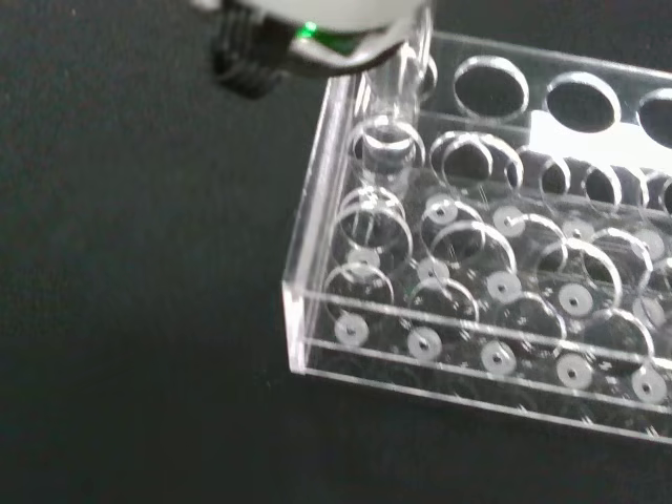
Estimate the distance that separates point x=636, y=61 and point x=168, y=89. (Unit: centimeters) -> About 19.3 centimeters, straight-line.
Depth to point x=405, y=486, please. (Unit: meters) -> About 0.199 meters from the camera.
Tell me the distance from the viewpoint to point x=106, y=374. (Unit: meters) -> 0.207 meters or so.
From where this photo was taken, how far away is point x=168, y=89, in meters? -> Depth: 0.253 meters.
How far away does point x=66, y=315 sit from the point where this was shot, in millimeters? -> 214 millimeters.
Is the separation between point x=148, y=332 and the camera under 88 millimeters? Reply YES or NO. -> NO
